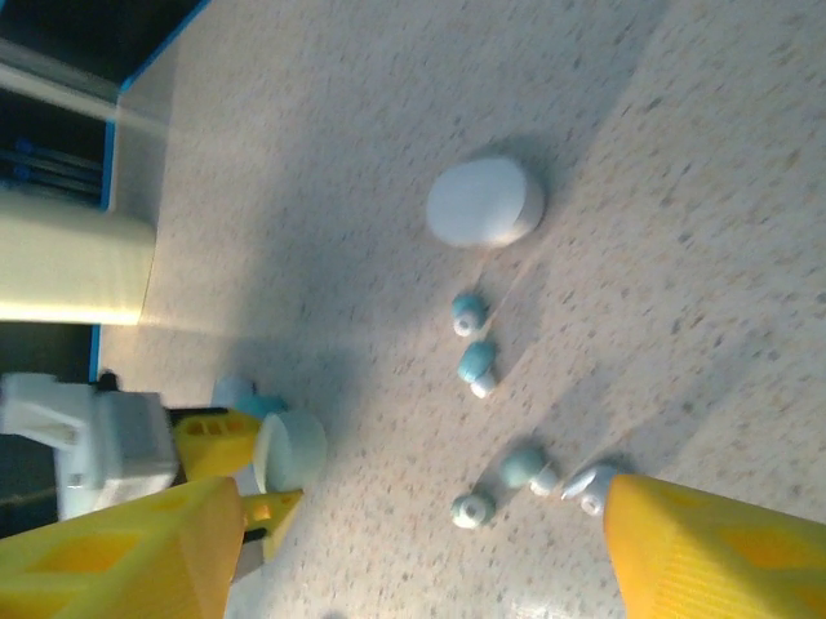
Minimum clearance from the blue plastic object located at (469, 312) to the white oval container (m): 0.023
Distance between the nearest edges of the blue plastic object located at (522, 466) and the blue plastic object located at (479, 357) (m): 0.039
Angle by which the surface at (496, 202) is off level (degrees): 5
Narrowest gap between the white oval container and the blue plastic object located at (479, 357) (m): 0.047
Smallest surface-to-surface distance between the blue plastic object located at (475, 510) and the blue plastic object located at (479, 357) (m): 0.054
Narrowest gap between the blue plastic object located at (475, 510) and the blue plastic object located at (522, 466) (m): 0.012
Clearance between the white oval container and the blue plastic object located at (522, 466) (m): 0.095
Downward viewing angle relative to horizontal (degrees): 48
